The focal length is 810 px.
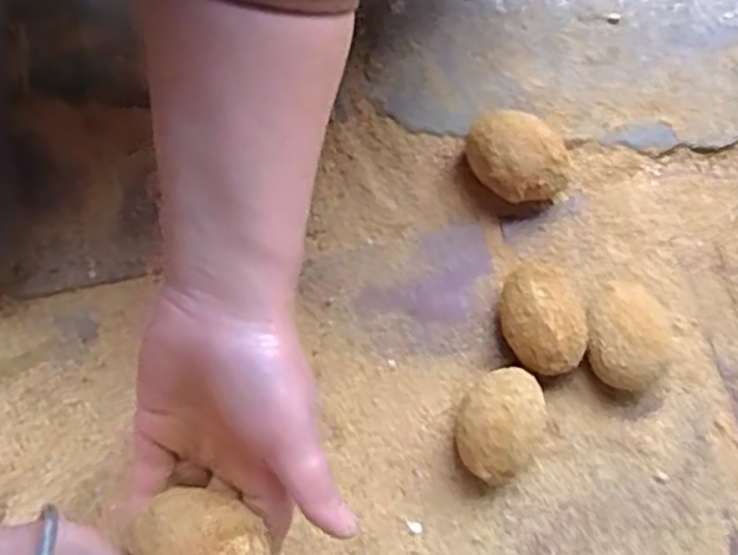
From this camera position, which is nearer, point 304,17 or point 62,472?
point 304,17

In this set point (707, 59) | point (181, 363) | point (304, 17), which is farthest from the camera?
point (707, 59)

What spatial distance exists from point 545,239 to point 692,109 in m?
0.130

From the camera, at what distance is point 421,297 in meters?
0.507

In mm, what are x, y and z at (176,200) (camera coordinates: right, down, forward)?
(-77, -31, 325)

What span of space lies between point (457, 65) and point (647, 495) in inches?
11.48

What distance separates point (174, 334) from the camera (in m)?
0.337

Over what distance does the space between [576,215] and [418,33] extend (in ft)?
0.515

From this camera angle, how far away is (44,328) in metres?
0.509

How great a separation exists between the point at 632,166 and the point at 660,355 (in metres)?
0.136

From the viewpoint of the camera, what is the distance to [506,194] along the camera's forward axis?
0.490 meters

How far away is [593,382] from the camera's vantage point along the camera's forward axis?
1.618 ft

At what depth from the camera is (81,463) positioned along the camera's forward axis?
474 mm

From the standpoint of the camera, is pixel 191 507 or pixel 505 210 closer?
pixel 191 507

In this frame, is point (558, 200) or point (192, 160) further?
point (558, 200)

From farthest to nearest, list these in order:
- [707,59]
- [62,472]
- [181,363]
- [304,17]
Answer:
[707,59]
[62,472]
[181,363]
[304,17]

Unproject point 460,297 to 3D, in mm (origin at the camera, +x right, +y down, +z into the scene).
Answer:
(57, 13, 505)

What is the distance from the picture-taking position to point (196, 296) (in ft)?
1.086

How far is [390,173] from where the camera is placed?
0.519 metres

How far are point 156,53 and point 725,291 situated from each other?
0.371m

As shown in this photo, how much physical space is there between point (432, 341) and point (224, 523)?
19.5cm

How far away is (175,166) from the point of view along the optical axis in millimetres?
322

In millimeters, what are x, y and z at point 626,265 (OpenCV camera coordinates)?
(162, -7, 504)
